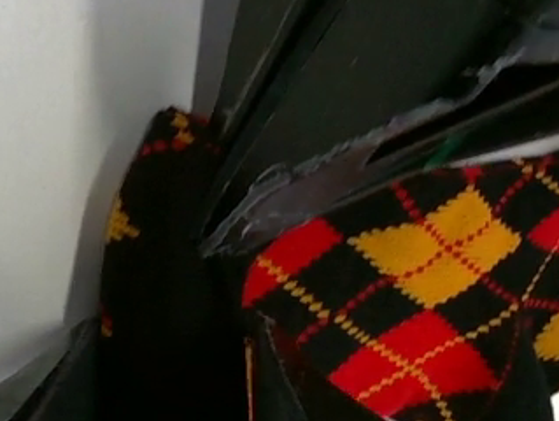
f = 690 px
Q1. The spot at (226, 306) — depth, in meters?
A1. 0.146

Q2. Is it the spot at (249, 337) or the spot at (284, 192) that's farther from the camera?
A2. spot at (249, 337)

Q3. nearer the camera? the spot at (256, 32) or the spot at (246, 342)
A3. spot at (256, 32)

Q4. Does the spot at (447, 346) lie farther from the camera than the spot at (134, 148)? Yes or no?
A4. yes

